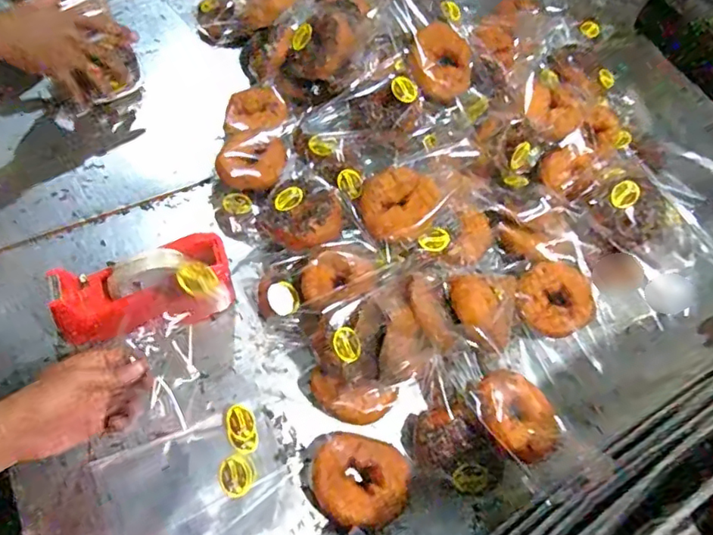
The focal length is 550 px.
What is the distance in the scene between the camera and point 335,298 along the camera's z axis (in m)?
0.63

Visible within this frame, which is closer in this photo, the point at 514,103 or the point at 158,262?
the point at 158,262

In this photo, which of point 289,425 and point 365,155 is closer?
point 289,425

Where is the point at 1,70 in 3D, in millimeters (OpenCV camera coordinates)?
(-483, -268, 688)

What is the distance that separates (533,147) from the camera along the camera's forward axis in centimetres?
84.0

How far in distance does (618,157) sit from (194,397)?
0.71 meters

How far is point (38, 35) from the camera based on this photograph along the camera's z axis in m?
0.69

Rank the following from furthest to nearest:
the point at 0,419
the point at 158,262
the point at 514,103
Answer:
1. the point at 514,103
2. the point at 158,262
3. the point at 0,419

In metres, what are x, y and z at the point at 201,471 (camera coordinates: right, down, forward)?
(-0.173, 0.224, 0.620)

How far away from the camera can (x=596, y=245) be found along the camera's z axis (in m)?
0.80

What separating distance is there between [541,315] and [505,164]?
8.38 inches

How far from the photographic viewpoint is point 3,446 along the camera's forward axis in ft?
1.53

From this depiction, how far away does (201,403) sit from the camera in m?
0.64

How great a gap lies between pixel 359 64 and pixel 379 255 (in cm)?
28.3

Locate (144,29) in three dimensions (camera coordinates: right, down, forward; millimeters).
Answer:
(-354, -398, 861)

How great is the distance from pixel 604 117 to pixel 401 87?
34.2 cm

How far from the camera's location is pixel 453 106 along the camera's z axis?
2.598 ft

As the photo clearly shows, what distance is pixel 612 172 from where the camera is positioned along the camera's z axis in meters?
0.85

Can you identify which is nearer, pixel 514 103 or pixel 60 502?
pixel 60 502

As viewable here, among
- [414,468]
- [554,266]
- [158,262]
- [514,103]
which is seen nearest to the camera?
[158,262]

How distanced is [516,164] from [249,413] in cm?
50.7

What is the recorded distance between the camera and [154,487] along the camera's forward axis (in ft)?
2.01

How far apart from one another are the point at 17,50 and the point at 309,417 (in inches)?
24.30
